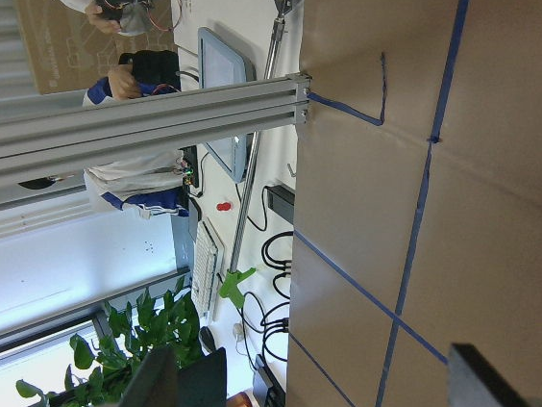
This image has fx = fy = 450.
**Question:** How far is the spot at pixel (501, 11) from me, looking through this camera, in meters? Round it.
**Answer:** 0.36 meters

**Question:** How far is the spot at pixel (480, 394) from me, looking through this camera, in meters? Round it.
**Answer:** 0.12 meters

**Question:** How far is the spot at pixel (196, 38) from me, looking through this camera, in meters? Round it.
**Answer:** 1.06 meters

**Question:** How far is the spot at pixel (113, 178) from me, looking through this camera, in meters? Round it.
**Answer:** 1.54 meters

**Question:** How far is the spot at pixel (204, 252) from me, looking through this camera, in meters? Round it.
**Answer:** 1.33 meters

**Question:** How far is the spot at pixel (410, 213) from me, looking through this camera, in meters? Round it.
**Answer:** 0.51 meters

